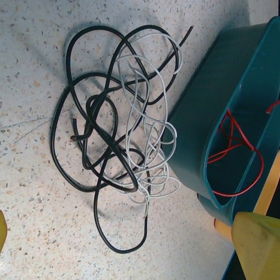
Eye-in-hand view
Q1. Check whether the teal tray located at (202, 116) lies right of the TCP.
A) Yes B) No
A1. A

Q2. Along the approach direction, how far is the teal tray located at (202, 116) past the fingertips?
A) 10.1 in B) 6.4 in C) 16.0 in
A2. B

